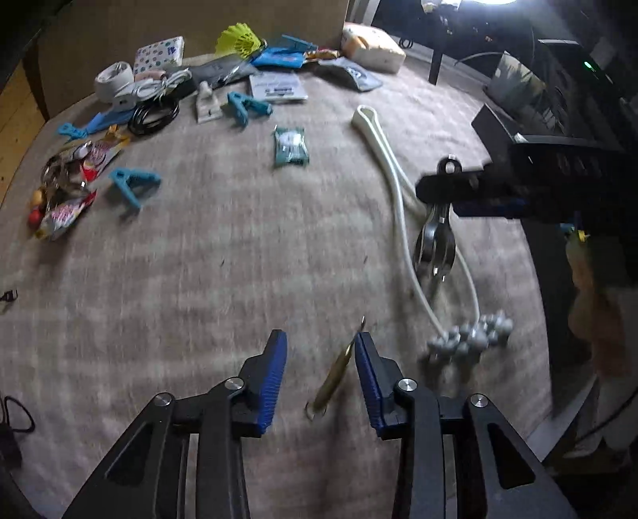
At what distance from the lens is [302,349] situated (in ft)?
0.46

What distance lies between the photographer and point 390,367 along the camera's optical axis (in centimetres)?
9.0

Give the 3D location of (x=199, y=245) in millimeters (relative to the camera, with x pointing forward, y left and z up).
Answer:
(152, 82, 15)

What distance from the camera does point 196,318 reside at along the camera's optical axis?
0.14 meters

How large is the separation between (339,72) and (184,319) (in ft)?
1.09

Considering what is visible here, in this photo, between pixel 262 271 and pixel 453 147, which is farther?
pixel 453 147

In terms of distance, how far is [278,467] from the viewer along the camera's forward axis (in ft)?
0.36

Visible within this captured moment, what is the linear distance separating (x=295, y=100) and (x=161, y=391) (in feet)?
0.96

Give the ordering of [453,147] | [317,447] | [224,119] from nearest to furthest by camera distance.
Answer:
[317,447] → [224,119] → [453,147]

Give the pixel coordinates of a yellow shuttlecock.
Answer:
(239, 40)

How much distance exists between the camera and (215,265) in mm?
150

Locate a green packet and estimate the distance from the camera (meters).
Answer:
(291, 146), 0.191 meters

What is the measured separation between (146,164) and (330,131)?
0.18 m

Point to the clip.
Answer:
(435, 248)

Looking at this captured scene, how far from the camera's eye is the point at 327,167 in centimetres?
19.3

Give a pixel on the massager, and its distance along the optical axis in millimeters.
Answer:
(399, 200), 192 millimeters

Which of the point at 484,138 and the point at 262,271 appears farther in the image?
the point at 484,138

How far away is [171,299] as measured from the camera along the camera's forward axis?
137mm

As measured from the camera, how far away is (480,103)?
36.2 centimetres

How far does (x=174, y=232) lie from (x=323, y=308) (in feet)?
0.39

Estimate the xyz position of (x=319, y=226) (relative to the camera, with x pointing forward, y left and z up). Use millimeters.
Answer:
(172, 1, 29)

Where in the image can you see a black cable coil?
[156,114]
